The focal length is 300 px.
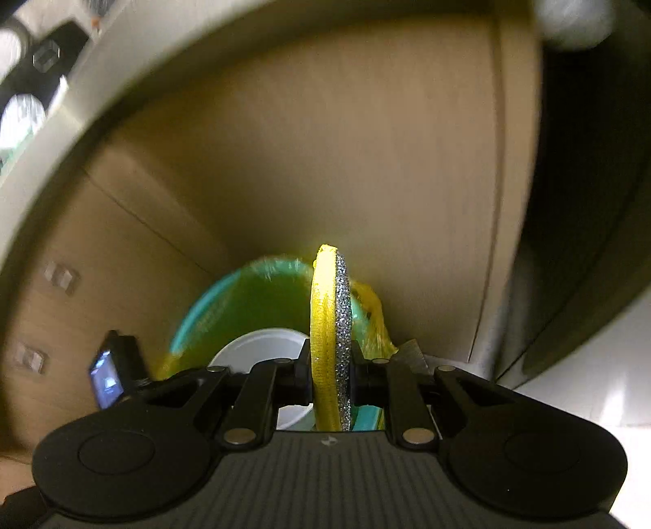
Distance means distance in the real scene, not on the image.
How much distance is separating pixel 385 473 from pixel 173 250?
42.8cm

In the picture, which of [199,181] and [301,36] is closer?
[301,36]

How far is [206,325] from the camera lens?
41.1 cm

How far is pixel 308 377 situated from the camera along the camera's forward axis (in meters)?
0.092

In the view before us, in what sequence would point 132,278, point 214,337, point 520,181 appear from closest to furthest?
1. point 520,181
2. point 132,278
3. point 214,337

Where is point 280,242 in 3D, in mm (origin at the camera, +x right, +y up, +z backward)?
(-60, 40, -376)

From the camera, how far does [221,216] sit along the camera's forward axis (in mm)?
366

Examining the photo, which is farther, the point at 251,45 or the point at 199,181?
the point at 199,181

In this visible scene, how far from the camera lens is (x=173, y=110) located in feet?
0.657

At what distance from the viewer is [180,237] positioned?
399 millimetres

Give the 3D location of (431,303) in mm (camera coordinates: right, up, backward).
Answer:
(133, -37, -378)

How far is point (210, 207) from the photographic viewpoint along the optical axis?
1.167ft

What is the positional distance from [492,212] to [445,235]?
5.3 cm

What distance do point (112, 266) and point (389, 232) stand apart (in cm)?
33.7

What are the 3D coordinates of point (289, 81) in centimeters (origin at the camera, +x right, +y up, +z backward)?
(-2.3, 11.4, -15.2)

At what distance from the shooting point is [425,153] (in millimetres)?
171

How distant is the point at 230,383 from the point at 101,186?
0.347 metres

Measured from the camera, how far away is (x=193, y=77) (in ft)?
0.531

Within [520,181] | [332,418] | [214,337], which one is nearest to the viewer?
[332,418]

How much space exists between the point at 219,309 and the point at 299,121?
308mm

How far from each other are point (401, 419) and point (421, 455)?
0.012 m

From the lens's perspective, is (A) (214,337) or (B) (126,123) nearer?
(B) (126,123)

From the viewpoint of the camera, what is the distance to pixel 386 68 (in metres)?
0.127
